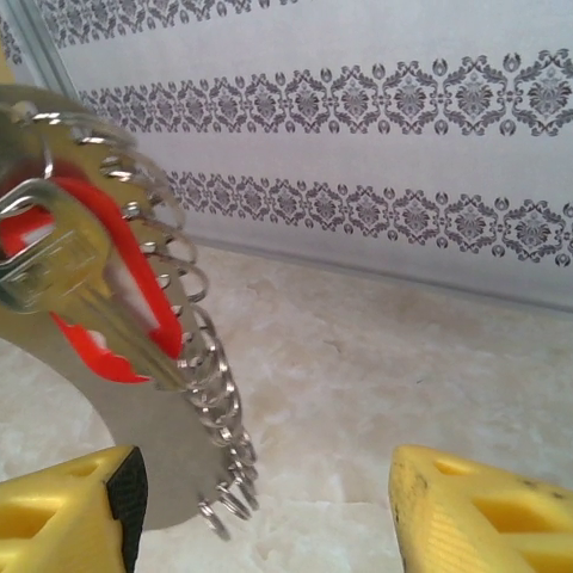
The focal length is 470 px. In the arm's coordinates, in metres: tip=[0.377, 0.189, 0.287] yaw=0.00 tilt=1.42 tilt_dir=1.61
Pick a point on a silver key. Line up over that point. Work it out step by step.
Silver key: pixel (61, 282)
Spot straight below the gripper: below the picture
Offset right in the picture ≈ -0.026 m
Offset up in the picture ≈ 0.012 m
Picture right, in the arm's axes = (cos(yaw), sin(yaw)) = (cos(0.00), sin(0.00)) = (1.000, 0.000)
Picture up, in the arm's axes = (-sin(yaw), cos(yaw)) = (0.000, 1.000)
Move = offset right · picture right + offset up · picture up = -0.026 · (1.000, 0.000) + 0.012 · (0.000, 1.000) = (-0.026, 0.012) m
Goal = tip + move = (0.377, 0.189) + (-0.026, 0.012) = (0.351, 0.201) m
Distance to move = √((-0.026)² + 0.012²) = 0.029 m
Already lined up (within 0.02 m)? 0.029 ≥ 0.02, so no
